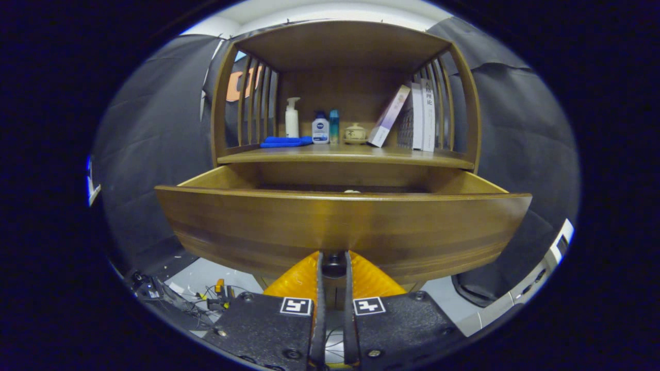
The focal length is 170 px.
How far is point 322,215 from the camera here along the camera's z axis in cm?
13.8

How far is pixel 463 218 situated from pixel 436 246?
0.047 m

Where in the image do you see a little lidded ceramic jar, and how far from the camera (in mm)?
[355, 133], 506 mm

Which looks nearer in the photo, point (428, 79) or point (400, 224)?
point (400, 224)

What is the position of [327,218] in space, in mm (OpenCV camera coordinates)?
(-6, 30, 139)

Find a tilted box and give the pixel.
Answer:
[389, 116]

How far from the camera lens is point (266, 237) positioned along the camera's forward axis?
5.86 inches

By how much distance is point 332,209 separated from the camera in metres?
0.136

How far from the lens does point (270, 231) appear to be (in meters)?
0.146

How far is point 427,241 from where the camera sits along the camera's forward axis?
0.476 feet

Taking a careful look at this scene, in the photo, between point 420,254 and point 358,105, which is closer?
point 420,254

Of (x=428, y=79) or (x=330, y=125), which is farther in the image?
(x=330, y=125)

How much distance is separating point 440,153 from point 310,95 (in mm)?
506

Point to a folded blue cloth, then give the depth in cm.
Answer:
(285, 141), 47.0 cm

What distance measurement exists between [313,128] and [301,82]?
0.243 meters

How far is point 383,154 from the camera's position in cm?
28.4

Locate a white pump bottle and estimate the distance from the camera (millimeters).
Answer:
(292, 117), 510 millimeters

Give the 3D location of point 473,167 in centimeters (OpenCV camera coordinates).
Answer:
(27.9, -4.6, 24.4)

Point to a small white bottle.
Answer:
[320,128]

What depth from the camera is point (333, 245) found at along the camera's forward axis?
148 mm

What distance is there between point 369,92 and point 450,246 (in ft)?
1.993

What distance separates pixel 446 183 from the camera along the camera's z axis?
318 mm
